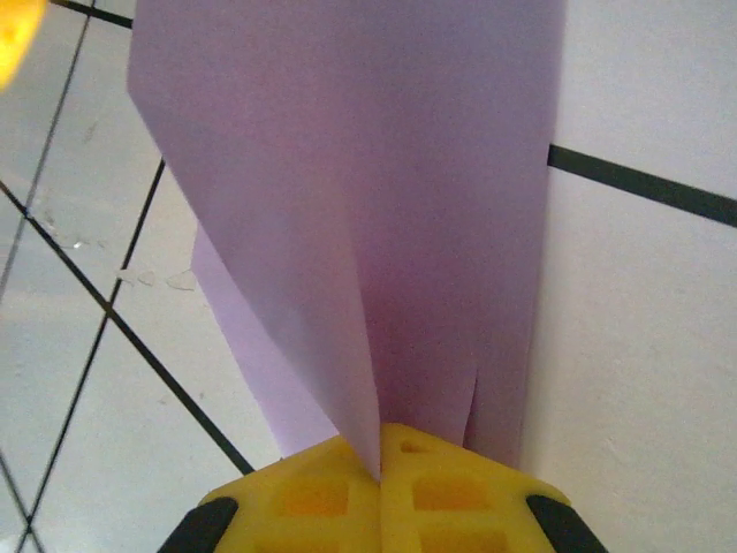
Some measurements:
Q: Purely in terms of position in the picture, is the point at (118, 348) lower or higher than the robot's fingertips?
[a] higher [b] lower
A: a
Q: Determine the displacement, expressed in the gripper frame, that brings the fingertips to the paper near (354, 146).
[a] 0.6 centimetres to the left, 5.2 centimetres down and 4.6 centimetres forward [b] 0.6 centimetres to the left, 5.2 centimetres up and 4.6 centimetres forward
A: b
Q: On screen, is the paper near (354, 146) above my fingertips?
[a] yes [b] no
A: a
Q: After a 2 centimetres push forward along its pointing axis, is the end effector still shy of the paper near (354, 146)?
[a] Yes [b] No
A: a
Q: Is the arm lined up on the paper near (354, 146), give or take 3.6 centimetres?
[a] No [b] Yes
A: a
